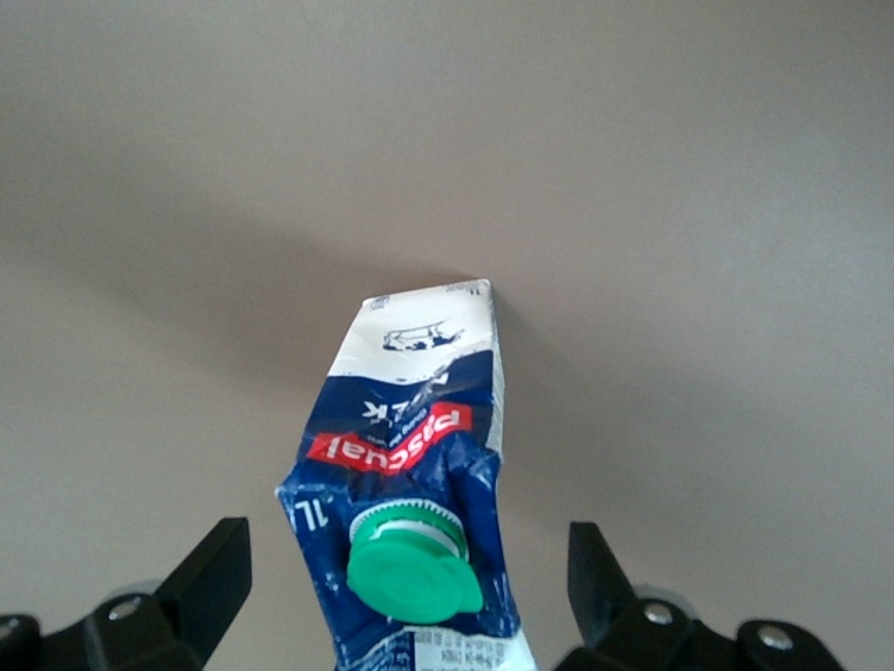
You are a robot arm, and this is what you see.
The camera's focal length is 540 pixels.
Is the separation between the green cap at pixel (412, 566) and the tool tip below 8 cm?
yes

